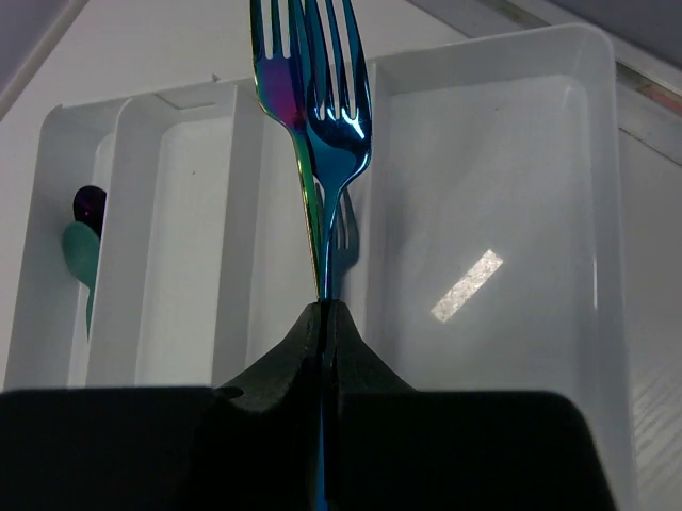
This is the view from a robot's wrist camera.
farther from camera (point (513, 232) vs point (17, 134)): Point (17, 134)
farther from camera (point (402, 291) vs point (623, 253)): Point (402, 291)
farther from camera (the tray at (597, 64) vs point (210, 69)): Point (210, 69)
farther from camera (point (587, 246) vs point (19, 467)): Point (587, 246)
